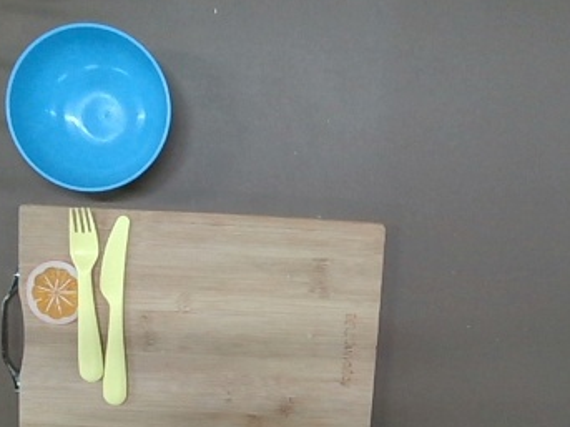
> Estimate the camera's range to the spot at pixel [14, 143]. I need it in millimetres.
584
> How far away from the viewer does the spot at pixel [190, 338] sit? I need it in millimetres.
581
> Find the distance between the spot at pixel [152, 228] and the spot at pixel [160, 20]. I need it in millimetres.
184
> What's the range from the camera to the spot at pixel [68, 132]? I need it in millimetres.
569
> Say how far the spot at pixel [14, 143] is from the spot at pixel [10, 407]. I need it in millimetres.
245
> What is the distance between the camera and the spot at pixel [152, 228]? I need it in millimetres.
577
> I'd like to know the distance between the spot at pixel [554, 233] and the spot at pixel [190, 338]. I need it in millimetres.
353
